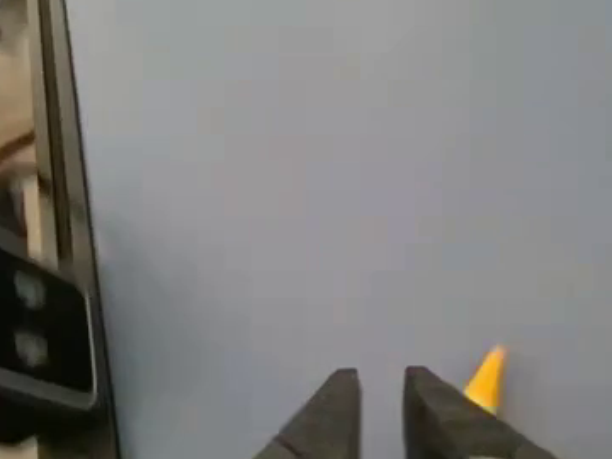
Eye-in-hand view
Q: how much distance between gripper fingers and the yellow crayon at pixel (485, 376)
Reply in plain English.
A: approx 1.3 inches
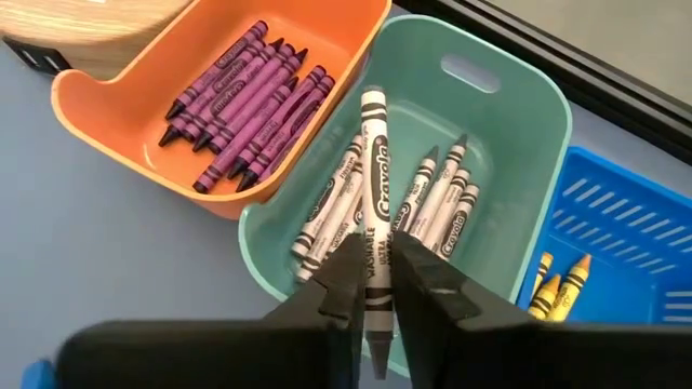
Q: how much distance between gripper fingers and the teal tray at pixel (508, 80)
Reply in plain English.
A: approx 5.1 inches
